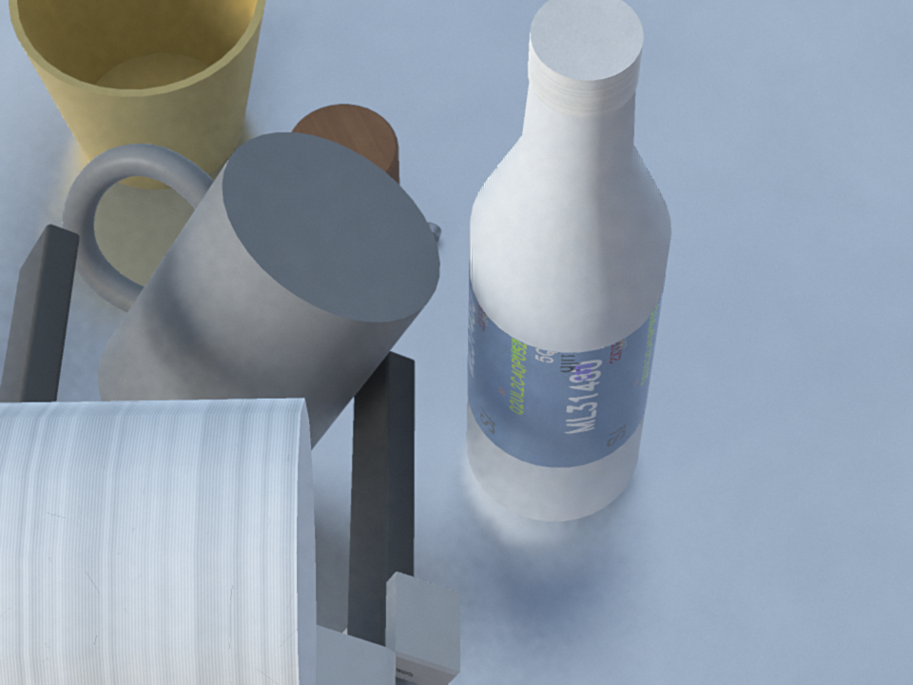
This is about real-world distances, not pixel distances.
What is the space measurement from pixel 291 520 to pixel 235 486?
1.2 cm

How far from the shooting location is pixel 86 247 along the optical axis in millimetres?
752

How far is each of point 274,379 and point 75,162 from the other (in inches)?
8.62

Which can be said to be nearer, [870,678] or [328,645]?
[328,645]

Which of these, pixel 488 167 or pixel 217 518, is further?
pixel 488 167

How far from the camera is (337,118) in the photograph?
2.780ft

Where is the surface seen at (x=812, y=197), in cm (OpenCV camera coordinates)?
(13.1, -5.4, 88.7)

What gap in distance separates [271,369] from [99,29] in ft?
0.784

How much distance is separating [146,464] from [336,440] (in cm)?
41.5

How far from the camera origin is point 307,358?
702mm

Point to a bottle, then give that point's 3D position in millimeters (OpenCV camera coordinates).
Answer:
(566, 276), at (32, -19, 691)

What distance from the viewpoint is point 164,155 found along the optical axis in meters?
0.723

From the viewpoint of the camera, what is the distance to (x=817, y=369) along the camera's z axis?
85.0 cm

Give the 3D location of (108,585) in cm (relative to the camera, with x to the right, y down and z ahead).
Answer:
(-5.9, 4.1, 41.0)

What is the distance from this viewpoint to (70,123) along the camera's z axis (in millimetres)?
860

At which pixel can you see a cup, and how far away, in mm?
(144,61), 912 mm

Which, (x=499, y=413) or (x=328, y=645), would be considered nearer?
(x=328, y=645)

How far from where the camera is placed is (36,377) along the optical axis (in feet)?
2.174

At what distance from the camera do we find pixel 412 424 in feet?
2.387
